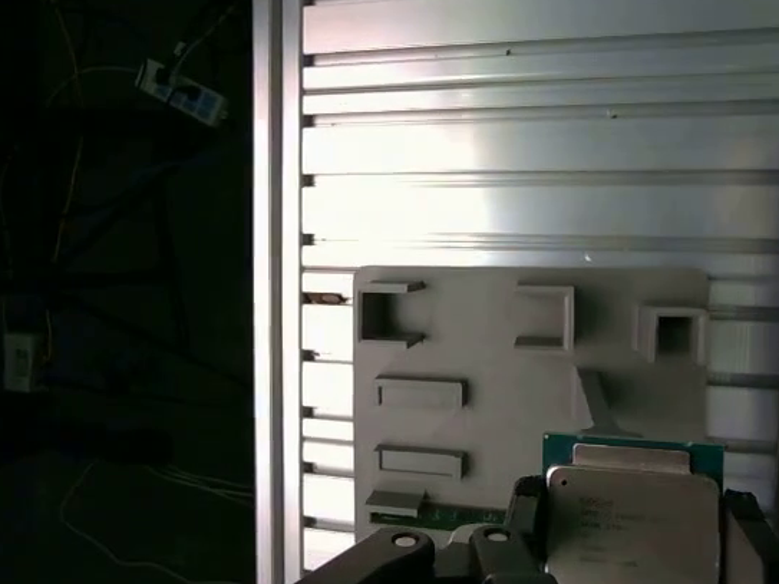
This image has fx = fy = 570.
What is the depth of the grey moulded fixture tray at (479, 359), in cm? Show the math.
Real size ≈ 21.7 cm
Opposite edges: (355, 402), (705, 402)
Size in pixels = 705 - 355 = 350 px
Depth = focal length × real size / size in pixels = 570 × 21.7 / 350 = 35.3 cm
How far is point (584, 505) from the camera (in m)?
0.156
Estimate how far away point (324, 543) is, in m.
0.398
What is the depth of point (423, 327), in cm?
36.7
